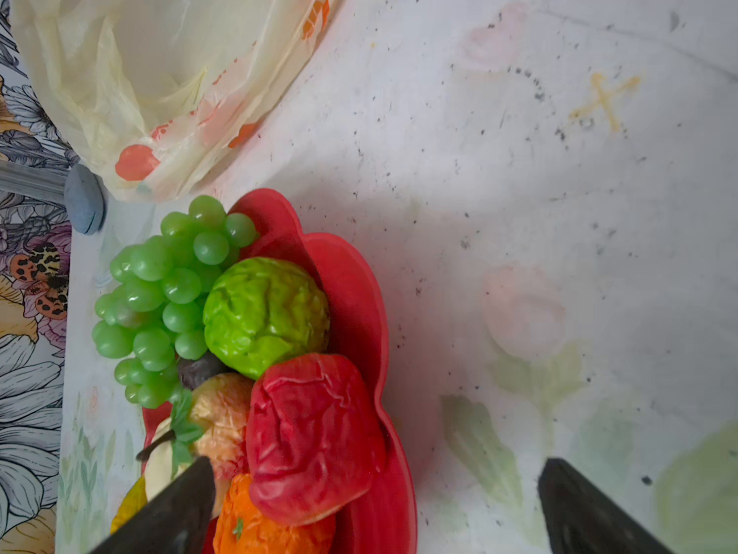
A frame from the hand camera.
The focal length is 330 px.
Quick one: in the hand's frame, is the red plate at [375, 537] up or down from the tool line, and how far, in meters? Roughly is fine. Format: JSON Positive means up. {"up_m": -0.08}
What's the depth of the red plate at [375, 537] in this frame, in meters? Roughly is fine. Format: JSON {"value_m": 0.16}
